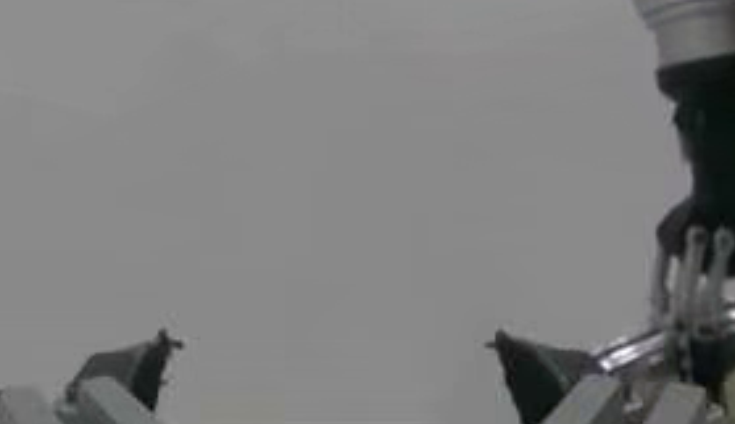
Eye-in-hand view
Q: Point (578, 111) nearer to the lens than point (172, 175)?
A: No.
Q: How far back from the lens is point (206, 214) (centimetres)? Answer in a sentence.
A: The distance between the camera and point (206, 214) comes out to 62.6 centimeters.
Q: Where along the depth axis is point (172, 272), counting from the camera (centimetres)? Answer in a sentence.
A: The camera is separated from point (172, 272) by 61.7 centimeters.
Q: Range to point (367, 46) (centimetres)? Answer in a sentence.
A: Point (367, 46) lies at roughly 66.9 centimeters from the camera.
Q: Give the depth of point (491, 106) relative to the camera. (in centimetres) Answer in a sentence.
A: The estimated depth of point (491, 106) from the camera is 69.6 centimeters.
Q: distance from camera to point (243, 264) (centimetres)? Answer in a sentence.
A: From the lens, point (243, 264) is about 63.3 centimeters away.
